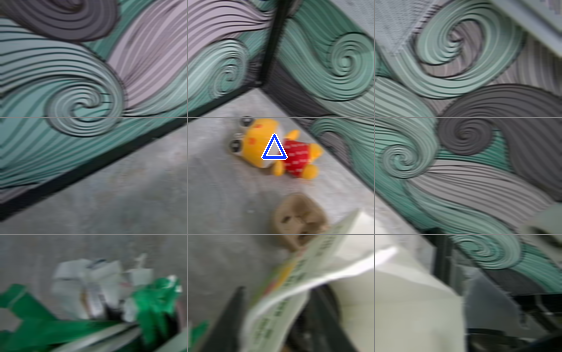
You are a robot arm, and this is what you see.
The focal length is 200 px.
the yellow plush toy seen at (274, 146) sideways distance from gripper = 0.2 centimeters to the left
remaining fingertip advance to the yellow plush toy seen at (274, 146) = 37.2 centimeters
